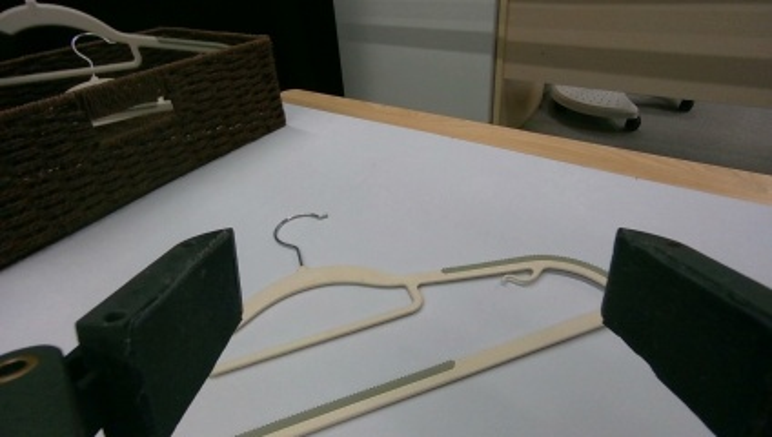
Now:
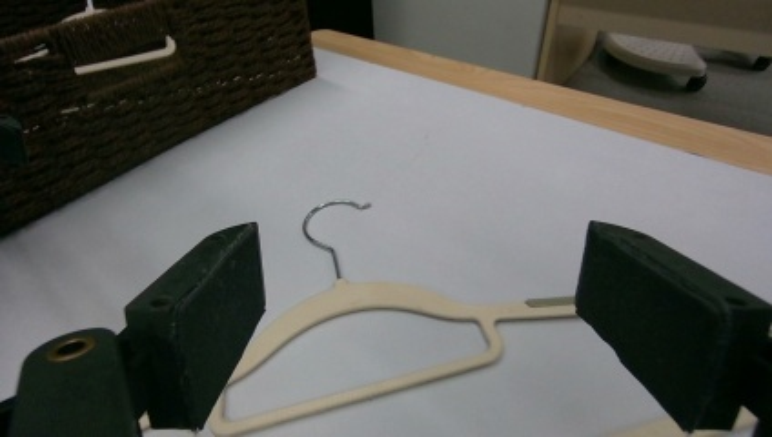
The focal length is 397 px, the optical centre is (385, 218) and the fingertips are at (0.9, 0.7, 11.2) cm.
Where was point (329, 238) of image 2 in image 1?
[295, 240]
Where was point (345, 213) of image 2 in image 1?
[307, 223]
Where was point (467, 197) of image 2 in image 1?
[404, 205]
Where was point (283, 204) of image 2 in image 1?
[257, 219]
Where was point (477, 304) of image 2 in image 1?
[405, 275]
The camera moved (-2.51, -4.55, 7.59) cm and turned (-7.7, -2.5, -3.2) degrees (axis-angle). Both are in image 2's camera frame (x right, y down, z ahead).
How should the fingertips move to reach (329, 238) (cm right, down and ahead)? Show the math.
Match in image 1: (295, 240)
Lens distortion: small
With the camera's turn undone = (295, 240) rotated by (7.7, 2.5, 3.2) degrees = (313, 182)
Shift in y = 182 - 238 = -56 px
Pixels from centre = 182 - 218 = -36 px
Depth = (focal length * move down - pixels from centre * move ahead) / shift = (397 * (-4.55) - (-36) * 7.59) / (-56) = (-1806.35 - (-273.24)) / (-56) = -1533.11 / (-56) = 27.4 cm
Right of the camera = (x - centre x) * depth / focal length = (329 - 385) * 27.4 / 397 = -3.9 cm
Down from the camera = (y - centre y) * depth / focal length = (238 - 218) * 27.4 / 397 = 1.4 cm
From the fingertips = (right, down, depth) - fingertips = (-3.9, 1.4, 27.4) - (0.9, 0.7, 11.2) = (-4.8, 0.7, 16.2) cm
Is that point where the fingertips would close? no
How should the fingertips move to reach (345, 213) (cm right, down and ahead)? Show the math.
Match in image 1: (307, 223)
Lens distortion: small
With the camera's turn undone = (307, 223) rotated by (7.7, 2.5, 3.2) degrees = (326, 166)
Shift in y = 166 - 213 = -47 px
Pixels from centre = 166 - 218 = -52 px
Depth = (focal length * move down - pixels from centre * move ahead) / shift = (397 * (-4.55) - (-52) * 7.59) / (-47) = (-1806.35 - (-394.68)) / (-47) = -1411.67 / (-47) = 30.0 cm
Right of the camera = (x - centre x) * depth / focal length = (345 - 385) * 30.0 / 397 = -3.0 cm
Down from the camera = (y - centre y) * depth / focal length = (213 - 218) * 30.0 / 397 = -0.4 cm
From the fingertips = (right, down, depth) - fingertips = (-3.0, -0.4, 30.0) - (0.9, 0.7, 11.2) = (-3.9, -1.1, 18.8) cm
Is that point where the fingertips would close? no
